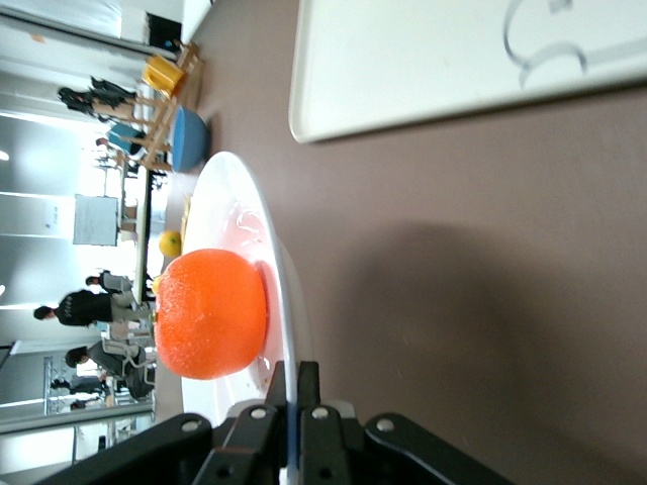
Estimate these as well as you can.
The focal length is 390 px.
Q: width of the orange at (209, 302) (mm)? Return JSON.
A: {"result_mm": 58}
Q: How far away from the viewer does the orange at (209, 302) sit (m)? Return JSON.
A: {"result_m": 0.199}
